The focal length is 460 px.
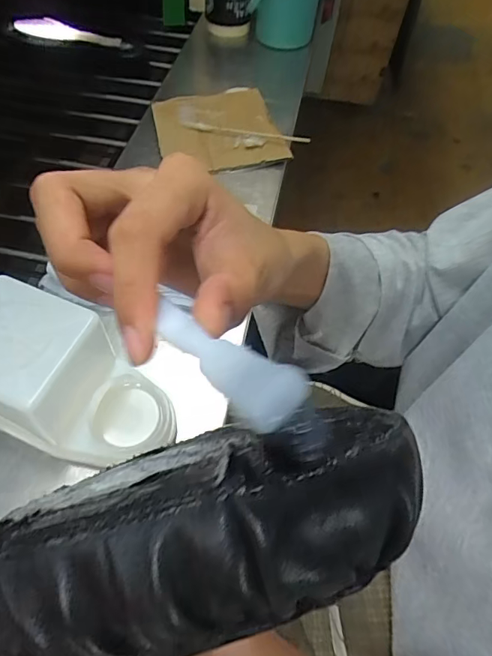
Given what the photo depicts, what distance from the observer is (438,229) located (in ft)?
1.176

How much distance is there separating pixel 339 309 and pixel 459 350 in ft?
0.344

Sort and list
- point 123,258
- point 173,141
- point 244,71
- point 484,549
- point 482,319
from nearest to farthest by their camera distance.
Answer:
1. point 123,258
2. point 484,549
3. point 482,319
4. point 173,141
5. point 244,71

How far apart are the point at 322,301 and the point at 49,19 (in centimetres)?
84.2

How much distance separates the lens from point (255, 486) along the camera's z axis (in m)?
0.096

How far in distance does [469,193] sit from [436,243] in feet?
6.841

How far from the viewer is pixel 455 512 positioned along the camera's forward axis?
27.8 cm

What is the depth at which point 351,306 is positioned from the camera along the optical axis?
31.7 centimetres

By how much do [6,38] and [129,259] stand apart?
1.004m

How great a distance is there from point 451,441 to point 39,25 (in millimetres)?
969

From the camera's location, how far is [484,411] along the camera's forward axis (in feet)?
0.907

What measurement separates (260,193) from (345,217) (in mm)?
1272

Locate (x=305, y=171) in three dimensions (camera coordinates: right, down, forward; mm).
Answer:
(225, -592, 1699)

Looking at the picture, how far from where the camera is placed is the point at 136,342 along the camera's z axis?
15.4 cm

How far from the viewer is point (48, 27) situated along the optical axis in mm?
816

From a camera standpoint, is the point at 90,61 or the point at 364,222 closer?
the point at 90,61

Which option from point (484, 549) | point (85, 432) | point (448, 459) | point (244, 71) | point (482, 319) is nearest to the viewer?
point (484, 549)

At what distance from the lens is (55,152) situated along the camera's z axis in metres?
0.987

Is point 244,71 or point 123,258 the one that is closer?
point 123,258

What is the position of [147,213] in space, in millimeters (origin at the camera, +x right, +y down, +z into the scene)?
(-35, -41, 160)

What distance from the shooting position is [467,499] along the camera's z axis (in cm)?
27.6

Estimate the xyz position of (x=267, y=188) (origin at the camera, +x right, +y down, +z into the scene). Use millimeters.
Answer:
(31, -200, 643)

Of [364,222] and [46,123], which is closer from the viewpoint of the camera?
[46,123]
